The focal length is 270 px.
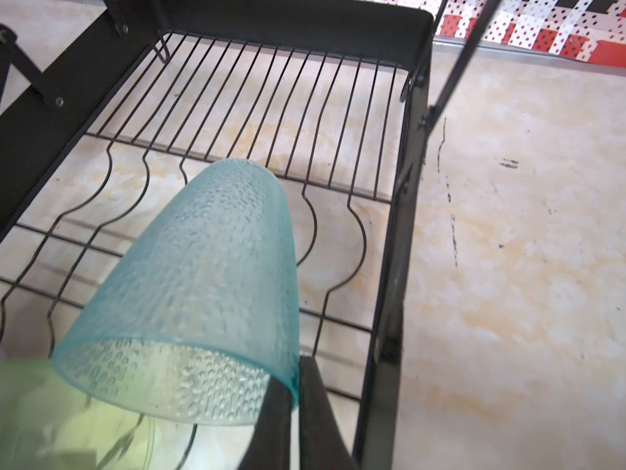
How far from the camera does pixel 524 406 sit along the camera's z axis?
177mm

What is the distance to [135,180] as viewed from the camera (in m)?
0.23

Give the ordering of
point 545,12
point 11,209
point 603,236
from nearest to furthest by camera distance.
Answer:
point 11,209
point 603,236
point 545,12

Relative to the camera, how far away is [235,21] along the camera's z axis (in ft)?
0.85

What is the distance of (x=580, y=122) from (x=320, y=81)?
253 millimetres

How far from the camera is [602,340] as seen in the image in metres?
0.19

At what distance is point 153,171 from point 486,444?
307mm

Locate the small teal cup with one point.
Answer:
(196, 276)

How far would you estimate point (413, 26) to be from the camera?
23.4cm

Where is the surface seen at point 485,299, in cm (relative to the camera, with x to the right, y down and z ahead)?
(12.3, 4.3, 20.2)

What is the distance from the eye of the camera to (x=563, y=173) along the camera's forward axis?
248 millimetres

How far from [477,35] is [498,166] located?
184 millimetres

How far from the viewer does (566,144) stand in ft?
0.86

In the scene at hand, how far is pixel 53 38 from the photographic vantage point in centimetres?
31.6

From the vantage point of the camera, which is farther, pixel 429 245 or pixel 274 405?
pixel 429 245

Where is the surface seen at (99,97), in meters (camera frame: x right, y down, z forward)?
(-0.197, -0.119, 0.229)

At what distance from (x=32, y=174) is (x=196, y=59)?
0.20 m

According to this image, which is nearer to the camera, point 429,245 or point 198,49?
point 429,245
